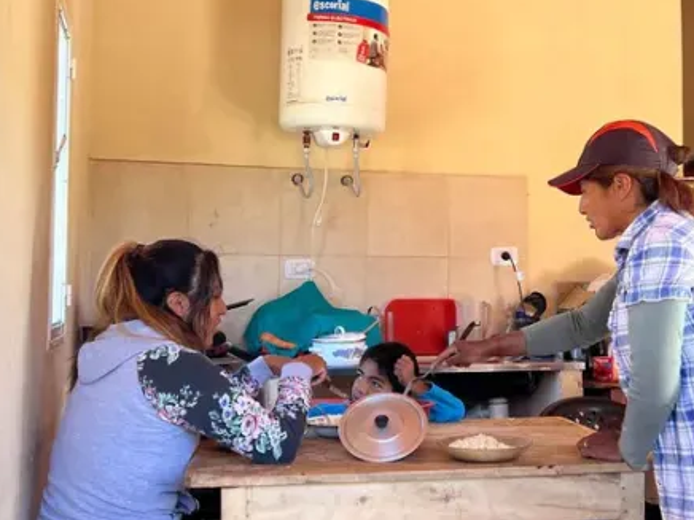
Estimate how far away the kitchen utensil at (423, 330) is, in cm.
385.4
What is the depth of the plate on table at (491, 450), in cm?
179.3
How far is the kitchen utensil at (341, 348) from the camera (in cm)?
338.7
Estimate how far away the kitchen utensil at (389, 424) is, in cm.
182.7
